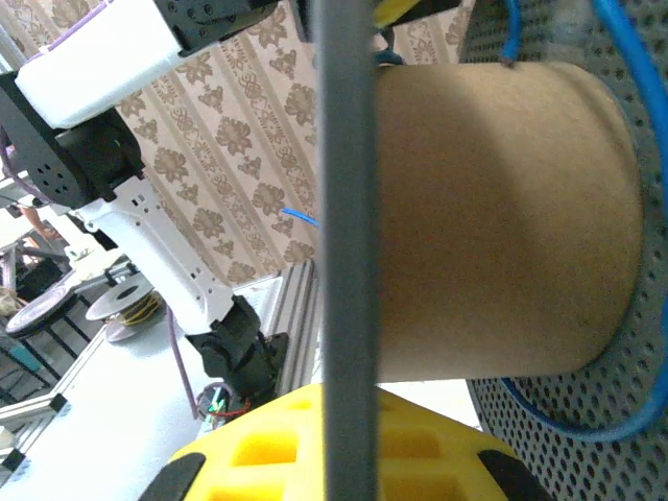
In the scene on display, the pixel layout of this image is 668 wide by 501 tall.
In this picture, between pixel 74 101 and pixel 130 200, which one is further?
pixel 130 200

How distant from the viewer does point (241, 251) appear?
864mm

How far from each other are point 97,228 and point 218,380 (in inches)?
12.53

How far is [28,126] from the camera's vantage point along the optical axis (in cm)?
35.9

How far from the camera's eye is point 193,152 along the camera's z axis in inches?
29.78

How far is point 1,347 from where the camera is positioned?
232.2cm

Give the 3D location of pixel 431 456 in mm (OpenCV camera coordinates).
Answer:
(16, 36, 70)

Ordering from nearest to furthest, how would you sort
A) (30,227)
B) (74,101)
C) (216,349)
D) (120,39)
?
1. (120,39)
2. (74,101)
3. (216,349)
4. (30,227)

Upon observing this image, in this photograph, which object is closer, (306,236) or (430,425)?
(430,425)

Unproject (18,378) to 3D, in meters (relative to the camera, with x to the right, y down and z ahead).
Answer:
(-1.945, 0.782, 2.459)

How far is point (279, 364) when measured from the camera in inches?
24.31

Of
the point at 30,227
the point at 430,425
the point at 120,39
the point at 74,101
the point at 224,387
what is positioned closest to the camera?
the point at 430,425

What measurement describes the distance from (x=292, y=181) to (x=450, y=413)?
19.65 inches

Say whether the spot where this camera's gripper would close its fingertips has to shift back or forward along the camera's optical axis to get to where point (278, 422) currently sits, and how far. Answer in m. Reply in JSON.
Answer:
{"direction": "back", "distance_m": 0.021}

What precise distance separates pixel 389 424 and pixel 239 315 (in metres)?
0.476

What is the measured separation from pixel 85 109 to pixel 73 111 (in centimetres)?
1.2

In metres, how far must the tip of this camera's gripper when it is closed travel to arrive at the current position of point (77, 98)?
0.377

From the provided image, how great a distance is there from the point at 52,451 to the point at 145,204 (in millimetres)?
538

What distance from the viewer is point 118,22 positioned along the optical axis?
29.3 centimetres

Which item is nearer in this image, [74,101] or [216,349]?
[74,101]

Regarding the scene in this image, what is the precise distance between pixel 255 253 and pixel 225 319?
1.209ft

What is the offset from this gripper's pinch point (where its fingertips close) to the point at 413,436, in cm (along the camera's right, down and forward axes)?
(1.2, -0.3, -2.2)

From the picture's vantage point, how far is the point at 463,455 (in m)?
0.061

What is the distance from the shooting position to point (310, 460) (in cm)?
6.0

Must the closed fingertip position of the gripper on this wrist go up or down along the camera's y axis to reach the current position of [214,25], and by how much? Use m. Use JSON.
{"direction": "up", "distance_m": 0.184}

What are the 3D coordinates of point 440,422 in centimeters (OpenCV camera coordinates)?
(1.8, 3.0, 7.1)

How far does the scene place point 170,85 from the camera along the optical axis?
696 millimetres
